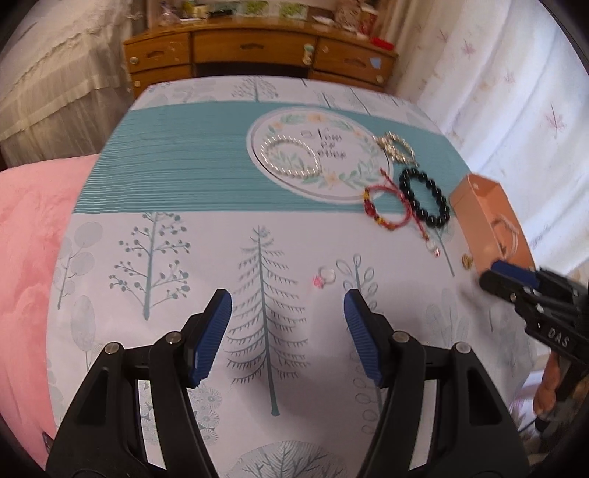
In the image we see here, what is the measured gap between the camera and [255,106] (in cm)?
32.2

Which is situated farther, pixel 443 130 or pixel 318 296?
pixel 443 130

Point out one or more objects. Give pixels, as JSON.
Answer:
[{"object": "pink blanket", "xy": [29, 257]}, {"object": "small ring", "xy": [326, 275]}]

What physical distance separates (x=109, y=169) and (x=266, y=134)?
0.221 metres

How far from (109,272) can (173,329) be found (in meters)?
0.088

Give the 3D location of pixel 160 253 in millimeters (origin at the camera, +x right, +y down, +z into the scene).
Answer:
(-115, 19, 181)

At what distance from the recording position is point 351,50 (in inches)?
26.39

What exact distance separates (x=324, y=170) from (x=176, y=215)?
0.172 metres

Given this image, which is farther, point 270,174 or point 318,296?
point 270,174

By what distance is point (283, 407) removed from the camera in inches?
5.22

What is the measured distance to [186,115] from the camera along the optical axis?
0.958 ft

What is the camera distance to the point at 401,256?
0.214 meters

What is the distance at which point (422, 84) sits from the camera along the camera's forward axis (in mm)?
562

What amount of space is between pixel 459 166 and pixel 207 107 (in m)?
0.479

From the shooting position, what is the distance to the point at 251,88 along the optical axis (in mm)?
360

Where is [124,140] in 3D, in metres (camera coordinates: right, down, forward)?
(-0.245, -0.137, 0.252)

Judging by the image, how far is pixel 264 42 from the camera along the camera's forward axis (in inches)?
25.36

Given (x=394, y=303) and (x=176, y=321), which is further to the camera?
(x=394, y=303)
